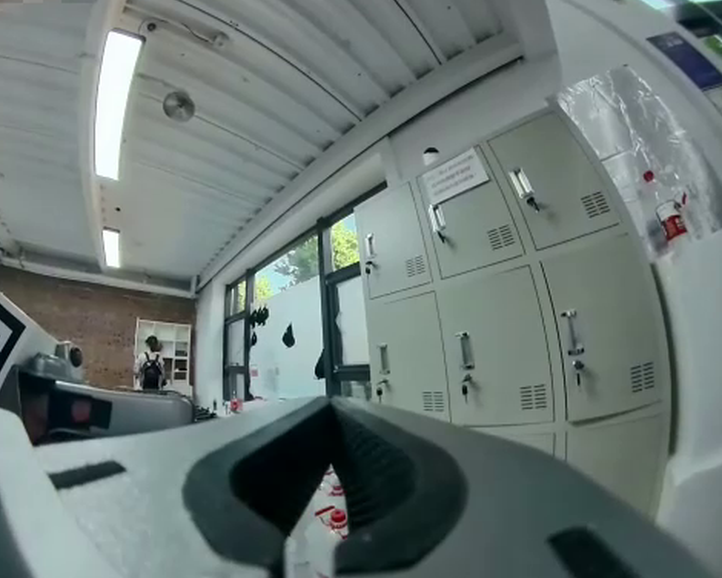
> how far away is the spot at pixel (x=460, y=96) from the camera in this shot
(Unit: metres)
It's 1.244 m away.
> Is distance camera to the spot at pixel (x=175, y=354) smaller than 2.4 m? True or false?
False.
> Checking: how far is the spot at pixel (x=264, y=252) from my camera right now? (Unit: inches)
I'd say 113.7 in.
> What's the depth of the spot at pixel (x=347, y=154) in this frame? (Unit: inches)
It's roughly 67.3 in from the lens.
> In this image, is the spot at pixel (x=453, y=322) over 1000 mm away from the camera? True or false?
False.
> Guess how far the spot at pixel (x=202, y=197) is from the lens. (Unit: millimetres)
2037 mm.
